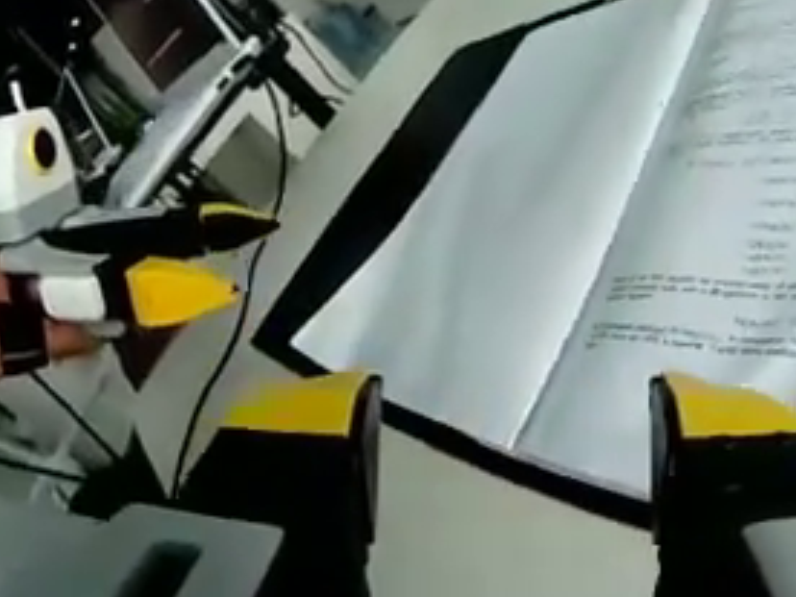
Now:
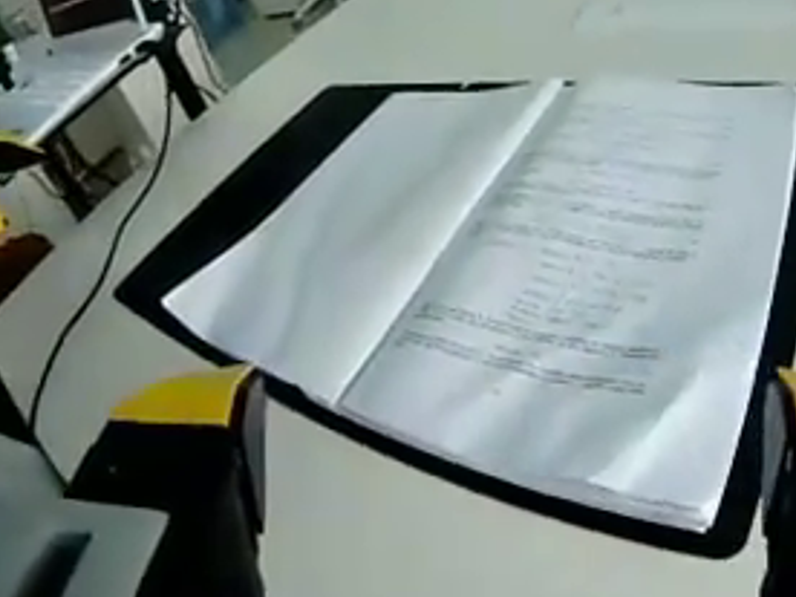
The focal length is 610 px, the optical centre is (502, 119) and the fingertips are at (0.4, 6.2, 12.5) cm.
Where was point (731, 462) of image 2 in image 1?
out of view
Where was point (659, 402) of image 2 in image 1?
out of view
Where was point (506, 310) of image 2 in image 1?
[739, 262]
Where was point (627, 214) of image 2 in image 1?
out of view
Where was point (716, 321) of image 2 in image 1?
out of view
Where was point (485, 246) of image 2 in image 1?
[687, 174]
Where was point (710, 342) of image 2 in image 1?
out of view
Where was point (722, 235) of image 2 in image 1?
out of view
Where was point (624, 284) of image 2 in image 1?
out of view
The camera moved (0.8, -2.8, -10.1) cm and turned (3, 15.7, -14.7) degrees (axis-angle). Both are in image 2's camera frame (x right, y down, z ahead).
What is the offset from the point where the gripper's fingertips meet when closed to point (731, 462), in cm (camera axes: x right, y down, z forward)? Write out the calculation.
Same point in image 1: out of view, so can't triangulate
Depth ≈ 19.5 cm
Right of the camera ≈ 8.8 cm
Down from the camera ≈ 13.1 cm
From the fingertips = (right, down, depth) - fingertips = (8.8, 13.1, 19.5) - (0.4, 6.2, 12.5) = (8.4, 6.9, 7.0) cm
Would closing now pinch that exact spot? no
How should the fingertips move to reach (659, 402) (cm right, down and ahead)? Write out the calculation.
Same point in image 1: out of view, so can't triangulate
Depth ≈ 22.2 cm
Right of the camera ≈ 6.3 cm
Down from the camera ≈ 11.4 cm
From the fingertips = (right, down, depth) - fingertips = (6.3, 11.4, 22.2) - (0.4, 6.2, 12.5) = (5.9, 5.2, 9.7) cm
Would closing now pinch that exact spot? no
